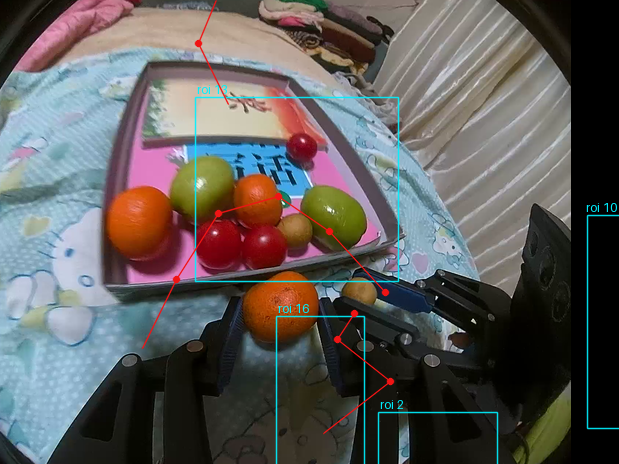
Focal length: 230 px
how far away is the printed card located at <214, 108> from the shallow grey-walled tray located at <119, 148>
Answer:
Measured in 3D, the distance from the shallow grey-walled tray located at <119, 148> to the printed card located at <214, 108> is 0.116 meters.
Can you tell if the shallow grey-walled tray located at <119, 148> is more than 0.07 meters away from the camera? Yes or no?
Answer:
yes
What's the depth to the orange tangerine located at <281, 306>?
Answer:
Along the camera's viewing axis, the orange tangerine located at <281, 306> is 0.100 meters out.
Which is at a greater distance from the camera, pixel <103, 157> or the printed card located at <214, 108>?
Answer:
Seen from the camera, of pixel <103, 157> and the printed card located at <214, 108> the further one is the printed card located at <214, 108>.
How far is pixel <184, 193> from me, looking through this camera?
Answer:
The range from the camera to pixel <184, 193> is 0.116 meters.
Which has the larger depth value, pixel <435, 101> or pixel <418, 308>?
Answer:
Measured from the camera, the farther of pixel <435, 101> and pixel <418, 308> is pixel <435, 101>.
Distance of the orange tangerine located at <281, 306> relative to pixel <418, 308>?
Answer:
Measured in 3D, the distance from pixel <418, 308> to the orange tangerine located at <281, 306> is 0.096 meters.
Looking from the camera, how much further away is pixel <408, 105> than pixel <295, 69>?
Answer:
The range offset of pixel <408, 105> beyond pixel <295, 69> is 0.803 meters.
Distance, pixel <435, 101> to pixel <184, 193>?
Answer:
The direct distance between pixel <435, 101> and pixel <184, 193> works out to 1.556 meters.
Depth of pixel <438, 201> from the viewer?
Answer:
The z-distance from the camera to pixel <438, 201> is 0.349 meters.
